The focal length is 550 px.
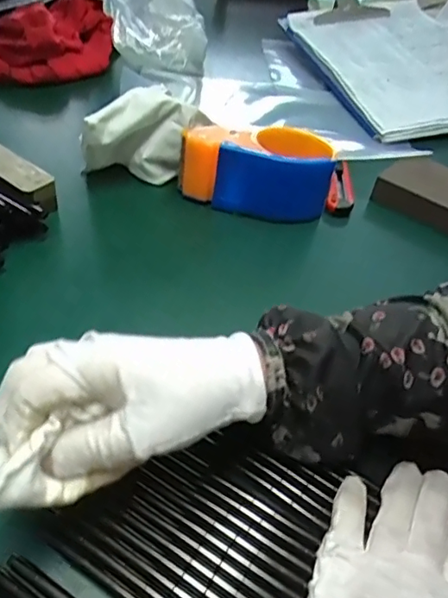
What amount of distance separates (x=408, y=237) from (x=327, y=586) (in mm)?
354

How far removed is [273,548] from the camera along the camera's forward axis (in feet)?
0.925

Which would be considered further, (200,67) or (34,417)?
(200,67)

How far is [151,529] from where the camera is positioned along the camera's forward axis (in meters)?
0.283

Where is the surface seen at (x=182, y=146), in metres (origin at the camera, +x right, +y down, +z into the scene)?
(-0.037, -0.137, 0.499)

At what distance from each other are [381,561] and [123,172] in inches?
16.85

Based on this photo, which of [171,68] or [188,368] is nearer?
[188,368]

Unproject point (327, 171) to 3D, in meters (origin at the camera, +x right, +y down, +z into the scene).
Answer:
(0.091, -0.112, 0.489)

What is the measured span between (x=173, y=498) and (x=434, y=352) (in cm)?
16.0

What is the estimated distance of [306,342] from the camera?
26.8 centimetres

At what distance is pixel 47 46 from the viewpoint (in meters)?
0.658

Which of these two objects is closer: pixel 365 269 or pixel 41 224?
pixel 41 224

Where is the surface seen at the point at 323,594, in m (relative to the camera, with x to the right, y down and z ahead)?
(0.047, 0.139, 0.248)

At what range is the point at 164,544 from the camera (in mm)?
278

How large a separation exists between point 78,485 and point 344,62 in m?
0.670

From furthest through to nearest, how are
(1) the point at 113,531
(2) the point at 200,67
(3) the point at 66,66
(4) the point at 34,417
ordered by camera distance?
(2) the point at 200,67
(3) the point at 66,66
(1) the point at 113,531
(4) the point at 34,417

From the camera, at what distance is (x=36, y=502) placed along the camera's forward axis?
236 millimetres

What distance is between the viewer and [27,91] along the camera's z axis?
651 mm

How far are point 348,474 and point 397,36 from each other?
70.0 centimetres

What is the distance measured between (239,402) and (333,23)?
73.2cm

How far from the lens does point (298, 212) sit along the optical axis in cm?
50.7

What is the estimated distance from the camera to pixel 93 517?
28.4cm

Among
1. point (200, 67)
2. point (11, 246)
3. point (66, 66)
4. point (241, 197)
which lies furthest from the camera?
point (200, 67)
